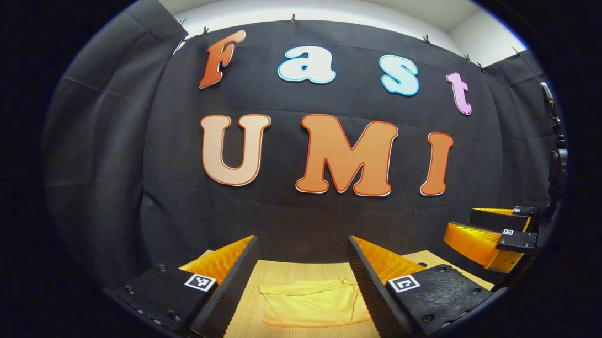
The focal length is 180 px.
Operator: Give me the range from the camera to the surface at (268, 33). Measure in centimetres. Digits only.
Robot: 59.4
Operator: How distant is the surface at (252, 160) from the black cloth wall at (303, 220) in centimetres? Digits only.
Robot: 32.4
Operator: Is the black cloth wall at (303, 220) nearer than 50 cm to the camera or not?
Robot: No
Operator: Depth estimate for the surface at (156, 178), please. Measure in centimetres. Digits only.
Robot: 59.7
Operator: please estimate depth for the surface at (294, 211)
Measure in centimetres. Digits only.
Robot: 65.1
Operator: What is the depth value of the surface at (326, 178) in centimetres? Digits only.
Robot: 63.4
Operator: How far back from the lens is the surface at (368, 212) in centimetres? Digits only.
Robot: 65.6
